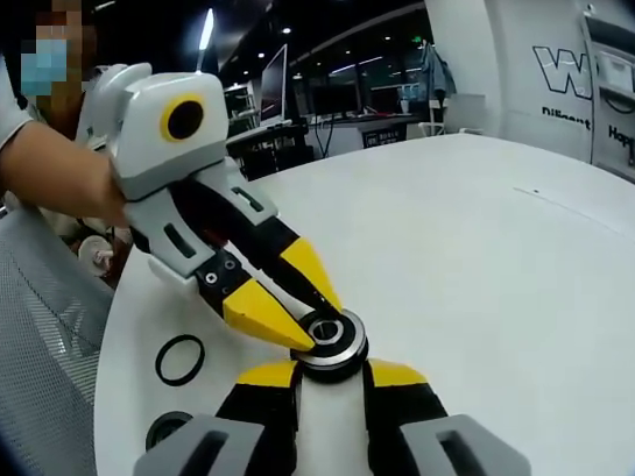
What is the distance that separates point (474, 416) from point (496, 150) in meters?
0.708

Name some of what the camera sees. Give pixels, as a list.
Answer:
- ring (357, 345)

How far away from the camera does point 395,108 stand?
98.51 inches

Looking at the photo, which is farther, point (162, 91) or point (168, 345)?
point (168, 345)

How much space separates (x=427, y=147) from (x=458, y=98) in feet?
5.826

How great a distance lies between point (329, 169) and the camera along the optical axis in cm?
51.6

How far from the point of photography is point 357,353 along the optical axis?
0.114 meters

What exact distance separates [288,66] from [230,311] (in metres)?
0.699

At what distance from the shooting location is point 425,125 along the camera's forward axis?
193.3cm

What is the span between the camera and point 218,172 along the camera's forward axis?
5.51 inches

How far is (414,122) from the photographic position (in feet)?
6.503

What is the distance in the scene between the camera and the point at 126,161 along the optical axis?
81 millimetres

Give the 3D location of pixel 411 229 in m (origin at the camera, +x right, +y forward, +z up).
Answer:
(0.096, 0.239, 0.009)

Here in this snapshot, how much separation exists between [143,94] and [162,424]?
156 millimetres

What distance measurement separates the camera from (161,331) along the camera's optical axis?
168 mm

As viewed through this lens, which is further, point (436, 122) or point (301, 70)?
point (301, 70)

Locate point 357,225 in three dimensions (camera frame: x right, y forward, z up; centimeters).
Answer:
(4.3, 26.9, 1.4)

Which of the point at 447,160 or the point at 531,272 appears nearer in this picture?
the point at 531,272
